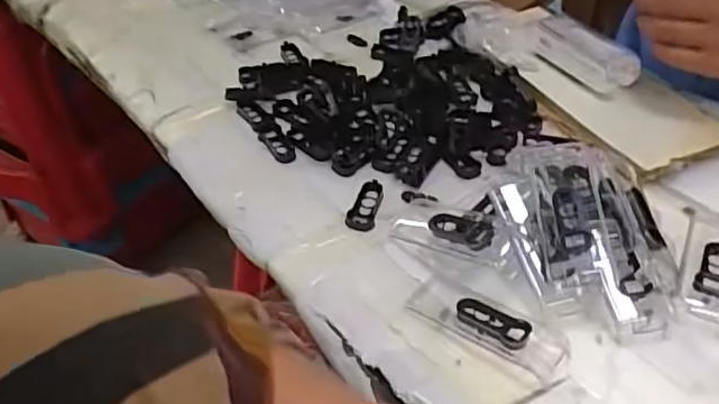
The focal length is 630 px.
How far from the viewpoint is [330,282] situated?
451 mm

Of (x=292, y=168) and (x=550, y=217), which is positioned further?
(x=292, y=168)

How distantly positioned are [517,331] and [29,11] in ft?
2.53

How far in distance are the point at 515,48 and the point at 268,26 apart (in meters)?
0.29

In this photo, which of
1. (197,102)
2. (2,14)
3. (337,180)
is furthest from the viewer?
(2,14)

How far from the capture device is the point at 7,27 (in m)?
1.02

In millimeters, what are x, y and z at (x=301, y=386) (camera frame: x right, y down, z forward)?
(-31, 98, 333)

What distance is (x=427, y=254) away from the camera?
46.2 cm

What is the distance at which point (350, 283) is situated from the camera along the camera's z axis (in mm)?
449

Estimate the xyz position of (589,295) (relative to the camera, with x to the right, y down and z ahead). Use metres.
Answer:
(0.153, 0.062, 0.416)

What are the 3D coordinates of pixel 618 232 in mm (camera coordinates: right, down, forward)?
(180, 21, 436)

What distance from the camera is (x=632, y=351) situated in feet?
1.33

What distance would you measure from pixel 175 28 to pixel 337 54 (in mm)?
206

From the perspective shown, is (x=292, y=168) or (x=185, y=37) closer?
(x=292, y=168)

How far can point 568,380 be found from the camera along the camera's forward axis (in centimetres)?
38.9

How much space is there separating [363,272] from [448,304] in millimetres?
65

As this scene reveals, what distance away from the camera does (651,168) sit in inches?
20.45

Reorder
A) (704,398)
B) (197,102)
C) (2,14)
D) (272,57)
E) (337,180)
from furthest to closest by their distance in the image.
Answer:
(2,14), (272,57), (197,102), (337,180), (704,398)

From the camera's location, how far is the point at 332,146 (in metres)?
0.56

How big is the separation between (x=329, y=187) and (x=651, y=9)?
321mm

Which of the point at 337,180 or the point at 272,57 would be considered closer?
the point at 337,180

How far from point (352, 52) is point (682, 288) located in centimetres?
41.5

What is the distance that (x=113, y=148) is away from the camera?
1104mm
